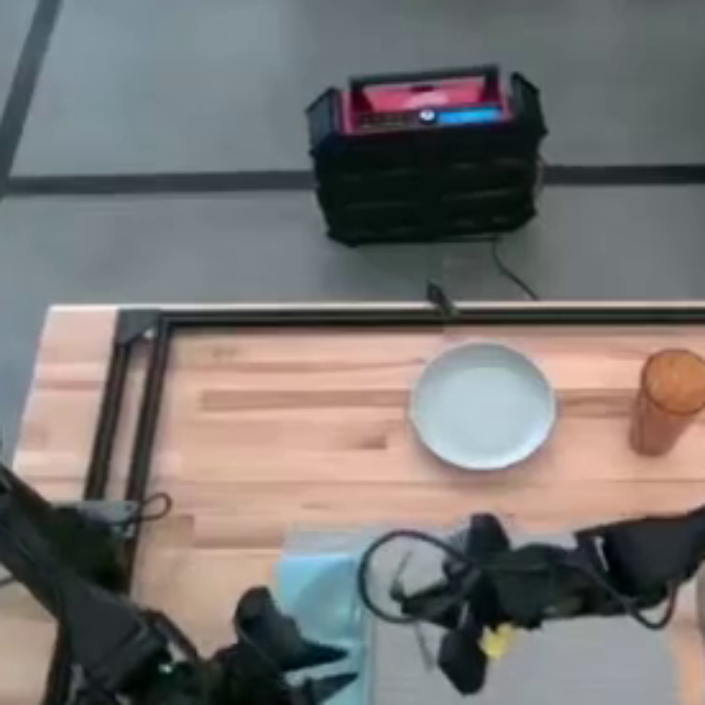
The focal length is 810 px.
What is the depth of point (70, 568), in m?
0.68
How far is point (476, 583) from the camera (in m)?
0.74
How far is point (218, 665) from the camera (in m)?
0.76
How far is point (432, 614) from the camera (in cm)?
83.1
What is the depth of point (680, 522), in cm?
72.4
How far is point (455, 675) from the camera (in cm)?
74.8
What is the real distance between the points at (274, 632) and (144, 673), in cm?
11.5
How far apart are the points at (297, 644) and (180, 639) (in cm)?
10.4
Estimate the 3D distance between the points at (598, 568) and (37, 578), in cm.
47.7
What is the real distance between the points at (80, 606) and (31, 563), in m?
0.05
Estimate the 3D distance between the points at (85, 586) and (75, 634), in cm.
4.0
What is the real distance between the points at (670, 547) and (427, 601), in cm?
25.3
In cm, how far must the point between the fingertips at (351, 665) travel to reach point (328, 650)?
3.1
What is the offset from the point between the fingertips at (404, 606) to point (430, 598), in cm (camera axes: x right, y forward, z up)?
2.7, -1.4, 1.1
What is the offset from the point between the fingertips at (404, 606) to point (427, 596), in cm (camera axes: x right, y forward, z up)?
2.4, -1.6, 1.4
